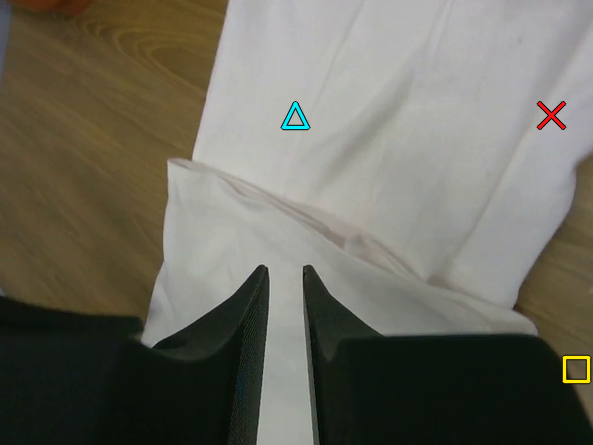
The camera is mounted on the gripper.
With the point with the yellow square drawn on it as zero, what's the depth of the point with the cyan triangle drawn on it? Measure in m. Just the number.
0.065
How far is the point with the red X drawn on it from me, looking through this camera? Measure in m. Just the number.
0.167
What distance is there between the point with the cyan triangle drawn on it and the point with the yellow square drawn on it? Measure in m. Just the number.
0.202
